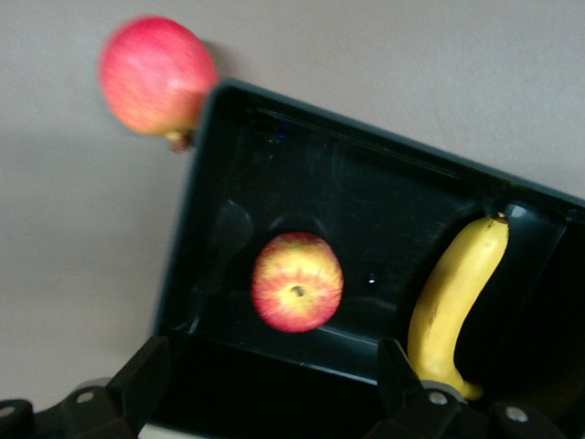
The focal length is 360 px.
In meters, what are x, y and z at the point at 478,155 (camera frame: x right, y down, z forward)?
(0.155, -0.058, 0.299)

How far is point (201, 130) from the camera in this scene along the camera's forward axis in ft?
0.64

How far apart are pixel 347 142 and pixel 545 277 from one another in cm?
21.9

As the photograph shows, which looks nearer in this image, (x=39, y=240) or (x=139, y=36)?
(x=139, y=36)

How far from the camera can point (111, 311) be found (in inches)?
13.29

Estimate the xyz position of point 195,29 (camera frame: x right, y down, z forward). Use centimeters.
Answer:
(-7.7, -14.9, 27.1)

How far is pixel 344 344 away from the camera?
0.35 metres

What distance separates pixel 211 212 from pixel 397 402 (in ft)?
0.68

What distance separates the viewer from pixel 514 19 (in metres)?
0.27

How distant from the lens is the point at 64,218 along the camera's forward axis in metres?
0.31

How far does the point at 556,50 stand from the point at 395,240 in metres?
0.20

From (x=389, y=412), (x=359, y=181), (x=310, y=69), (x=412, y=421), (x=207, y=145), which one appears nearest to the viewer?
(x=412, y=421)

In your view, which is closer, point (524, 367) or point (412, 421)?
point (412, 421)

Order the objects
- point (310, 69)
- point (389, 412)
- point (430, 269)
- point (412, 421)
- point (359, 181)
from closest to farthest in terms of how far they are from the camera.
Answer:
point (412, 421), point (389, 412), point (310, 69), point (359, 181), point (430, 269)

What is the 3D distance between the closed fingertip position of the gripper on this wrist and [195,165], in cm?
11.1

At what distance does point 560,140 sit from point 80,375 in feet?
1.64

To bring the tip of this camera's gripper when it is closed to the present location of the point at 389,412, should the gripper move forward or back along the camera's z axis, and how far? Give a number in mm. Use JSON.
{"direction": "back", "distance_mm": 38}

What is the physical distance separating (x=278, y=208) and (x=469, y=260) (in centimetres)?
16.3

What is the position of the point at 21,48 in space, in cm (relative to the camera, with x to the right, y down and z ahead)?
(-21.2, -13.6, 27.3)

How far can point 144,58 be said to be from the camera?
0.21m

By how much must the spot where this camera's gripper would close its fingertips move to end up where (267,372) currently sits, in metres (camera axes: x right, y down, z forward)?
(-0.016, 0.078, 0.169)

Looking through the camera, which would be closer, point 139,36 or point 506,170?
point 139,36

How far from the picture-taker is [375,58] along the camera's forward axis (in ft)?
0.91

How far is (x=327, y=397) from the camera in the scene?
0.33m

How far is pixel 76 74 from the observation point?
0.915ft

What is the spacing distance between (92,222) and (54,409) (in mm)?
241

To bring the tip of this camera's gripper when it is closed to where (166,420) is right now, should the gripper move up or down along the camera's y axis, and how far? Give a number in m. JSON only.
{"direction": "down", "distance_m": 0.080}
